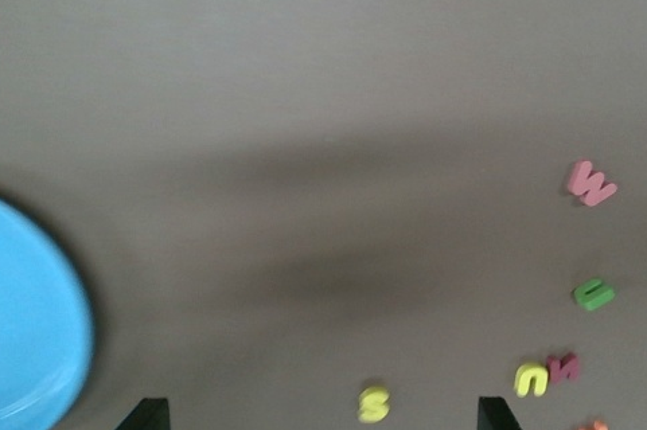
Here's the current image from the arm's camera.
Input: fingers to the blue plate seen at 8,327 how far
Answer in cm.
Output: 27.4
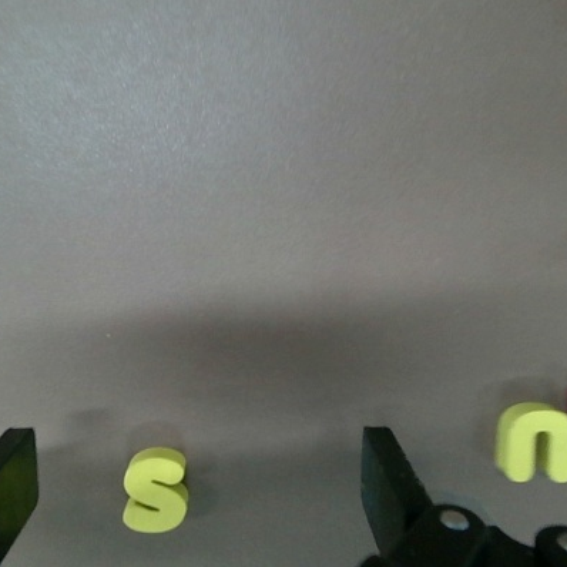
Input: fingers to the yellow letter seen at 155,509 how far
Answer in cm.
Output: 3.2
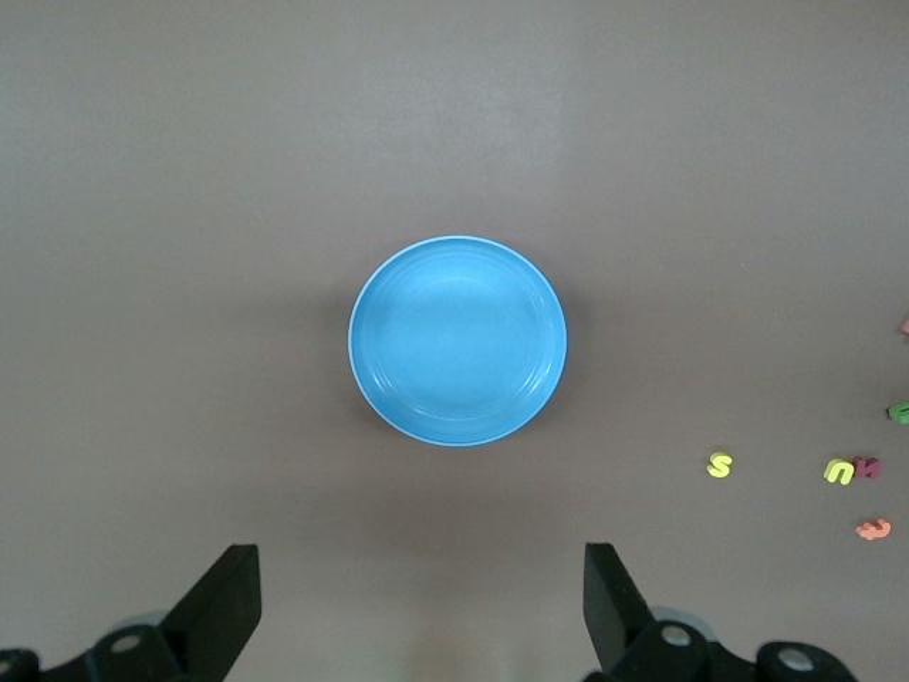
Input: fingers to the blue plate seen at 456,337 how far
Answer in cm.
Output: 35.9
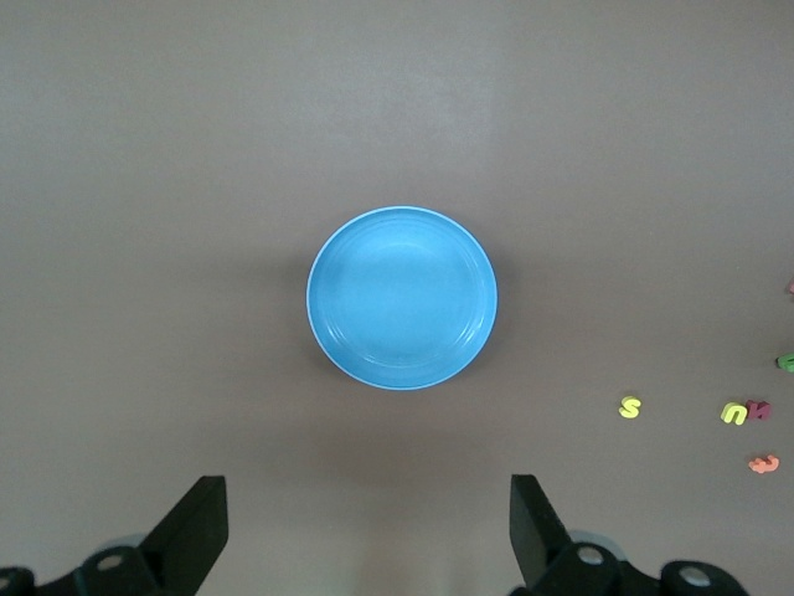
Input: fingers to the blue plate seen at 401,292 how far
Answer in cm.
Output: 35.9
